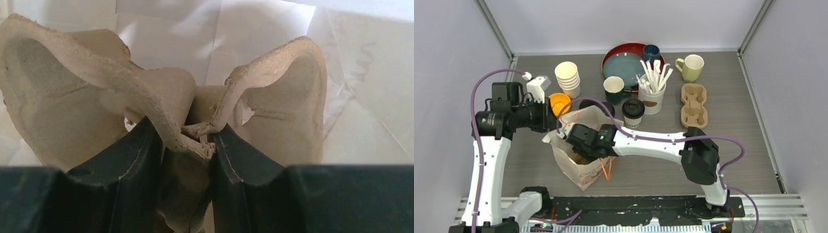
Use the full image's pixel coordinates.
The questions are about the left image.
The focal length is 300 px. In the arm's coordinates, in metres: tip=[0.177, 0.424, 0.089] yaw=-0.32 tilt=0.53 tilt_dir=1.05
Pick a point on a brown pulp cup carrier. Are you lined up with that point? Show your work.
Brown pulp cup carrier: pixel (61, 95)
Spot straight below the gripper: (183, 108)
Offset right in the picture ~ -0.061 m
Offset up in the picture ~ 0.008 m
Picture right, in the arm's axes = (cos(yaw), sin(yaw)) = (cos(-0.32), sin(-0.32)) = (0.949, -0.315)
Picture up, in the arm's axes = (-sin(yaw), cos(yaw)) = (0.315, 0.949)
Move = offset right * picture right + offset up * picture up = -0.061 * (0.949, -0.315) + 0.008 * (0.315, 0.949) = (-0.055, 0.027) m
Goal = tip + move = (0.177, 0.424) + (-0.055, 0.027) = (0.122, 0.451) m
Length of the move = sqrt((-0.055)**2 + 0.027**2) = 0.061 m
Lined up (within 0.02 m)? 0.061 >= 0.02, so no
